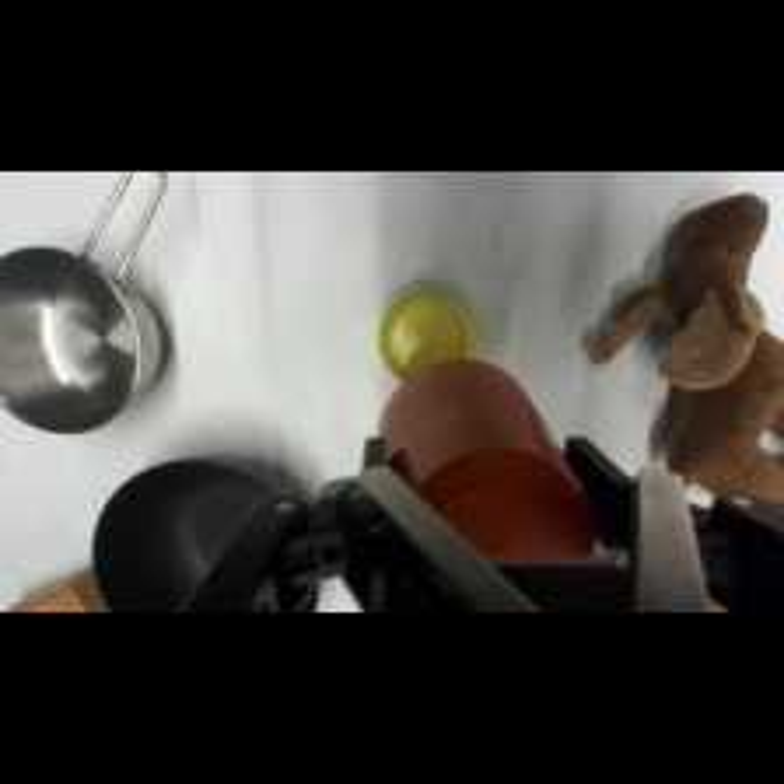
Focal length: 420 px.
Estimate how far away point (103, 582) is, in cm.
32.5
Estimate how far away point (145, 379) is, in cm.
32.2
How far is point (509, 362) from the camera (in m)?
0.33
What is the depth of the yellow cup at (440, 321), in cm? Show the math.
Physical size ≈ 5.7 cm
Endpoints: (381, 340), (474, 311)
Size in pixels = √((474 - 381)² + (340 - 311)²) = 97 px
Distance = focal length · physical size / size in pixels = 420 · 5.7 / 97 = 24.7 cm
